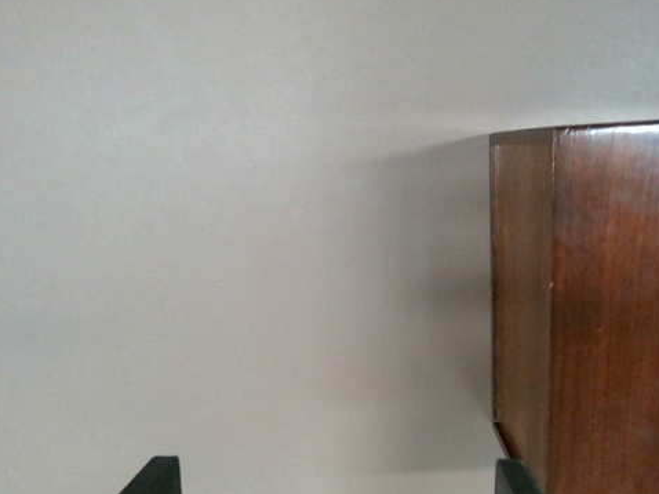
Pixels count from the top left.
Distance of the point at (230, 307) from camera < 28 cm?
No

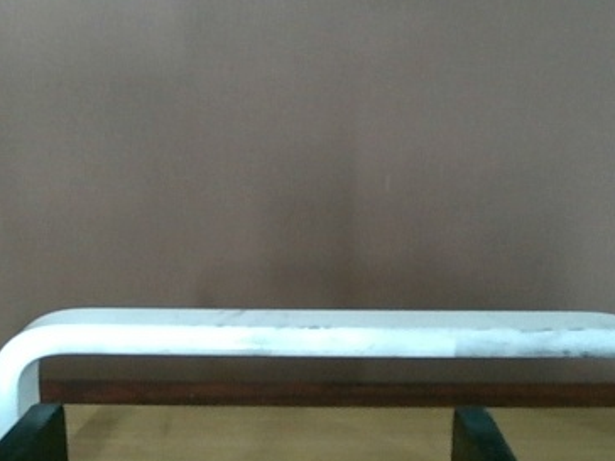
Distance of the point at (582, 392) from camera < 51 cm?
Yes

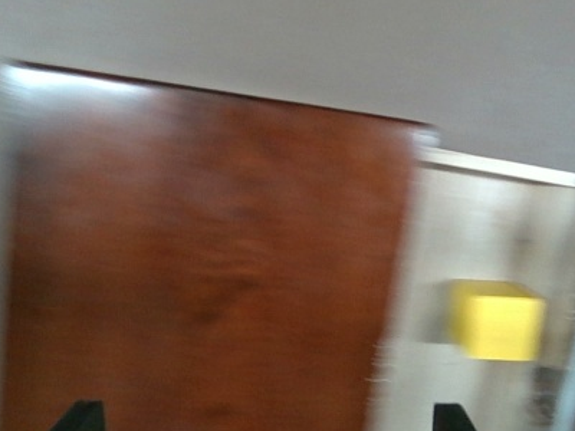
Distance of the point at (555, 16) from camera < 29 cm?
No

